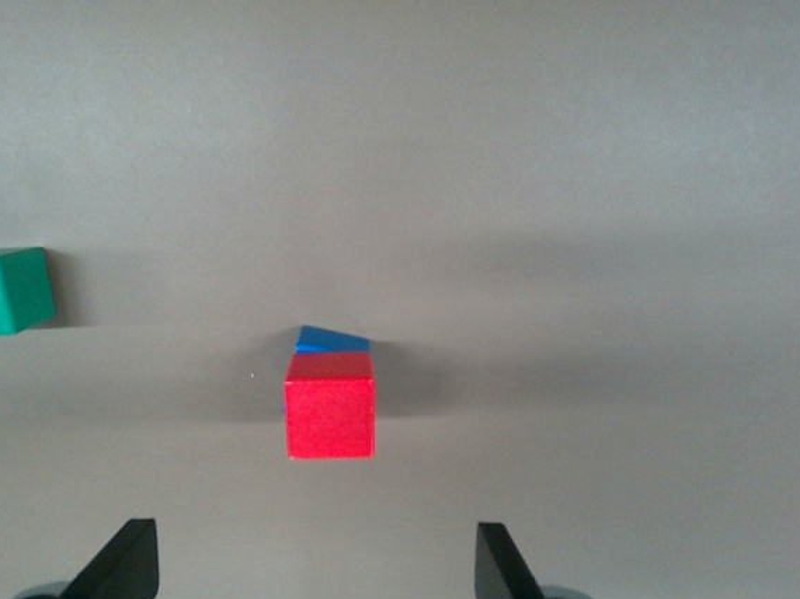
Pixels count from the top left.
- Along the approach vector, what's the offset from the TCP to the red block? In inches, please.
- Roughly 5.5 inches
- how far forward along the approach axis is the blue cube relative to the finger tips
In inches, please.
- Roughly 8.5 inches
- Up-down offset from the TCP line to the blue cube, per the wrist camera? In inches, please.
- Up by 1.4 inches
